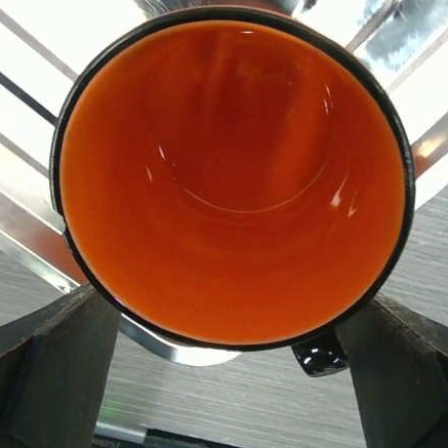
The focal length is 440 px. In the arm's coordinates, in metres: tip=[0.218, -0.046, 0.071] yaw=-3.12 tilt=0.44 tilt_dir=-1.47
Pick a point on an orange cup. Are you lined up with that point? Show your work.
Orange cup: pixel (232, 177)
Spot straight below the gripper: (228, 285)
Error right in the picture: about -0.001 m
Error up in the picture: about 0.022 m
Picture right, in the arm's axes = (cos(yaw), sin(yaw)) = (cos(-3.12), sin(-3.12)) = (-1.000, -0.022)
Picture up, in the arm's axes = (-sin(yaw), cos(yaw)) = (0.022, -1.000)
Move = error right * picture right + error up * picture up = -0.001 * (-1.000, -0.022) + 0.022 * (0.022, -1.000) = (0.001, -0.022) m
New position = tip + move = (0.218, -0.046) + (0.001, -0.022) = (0.219, -0.068) m
Distance to move = sqrt(0.001^2 + (-0.022)^2) = 0.022 m
Lined up (within 0.02 m)? 0.022 >= 0.02, so no
